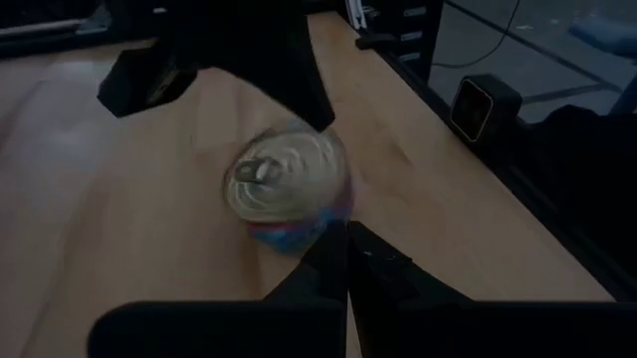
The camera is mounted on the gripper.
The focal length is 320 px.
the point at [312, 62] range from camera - 17 centimeters
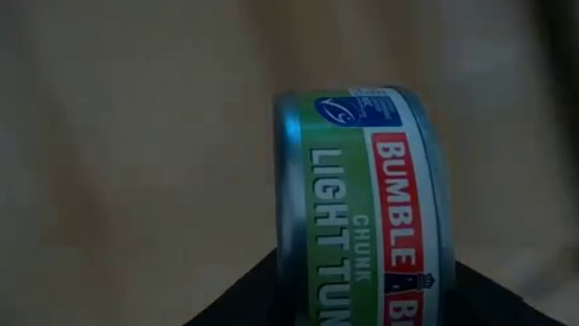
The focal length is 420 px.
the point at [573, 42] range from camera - 39 centimeters
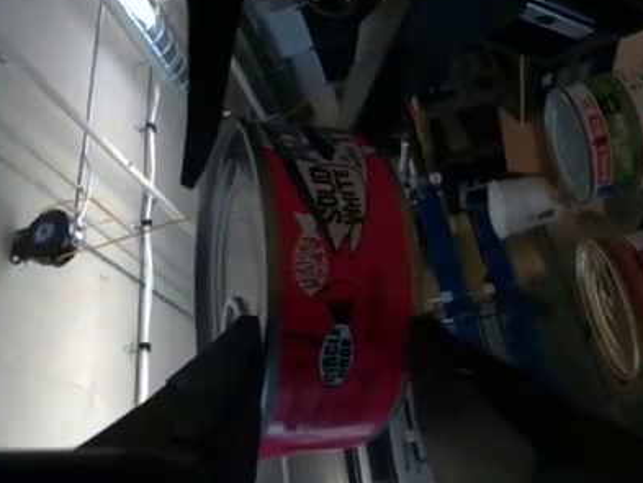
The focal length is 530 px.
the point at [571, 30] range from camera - 16 centimeters
